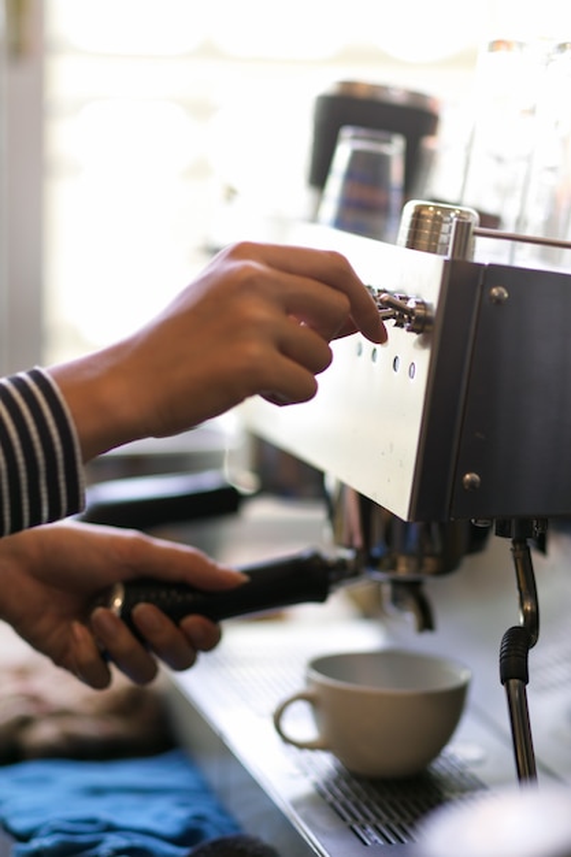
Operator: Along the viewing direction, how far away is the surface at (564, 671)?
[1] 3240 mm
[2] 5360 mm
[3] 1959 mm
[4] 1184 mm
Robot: [4] 1184 mm
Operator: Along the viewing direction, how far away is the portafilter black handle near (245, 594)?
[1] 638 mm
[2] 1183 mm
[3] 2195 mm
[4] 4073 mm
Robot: [2] 1183 mm
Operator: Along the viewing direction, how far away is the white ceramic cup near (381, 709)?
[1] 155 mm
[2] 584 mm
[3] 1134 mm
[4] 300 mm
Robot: [3] 1134 mm
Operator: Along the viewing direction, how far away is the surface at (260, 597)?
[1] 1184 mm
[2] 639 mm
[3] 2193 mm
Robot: [1] 1184 mm
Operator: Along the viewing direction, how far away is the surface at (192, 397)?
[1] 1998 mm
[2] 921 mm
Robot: [2] 921 mm
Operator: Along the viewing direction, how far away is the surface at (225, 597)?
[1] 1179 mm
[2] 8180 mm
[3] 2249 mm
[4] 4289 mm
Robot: [1] 1179 mm
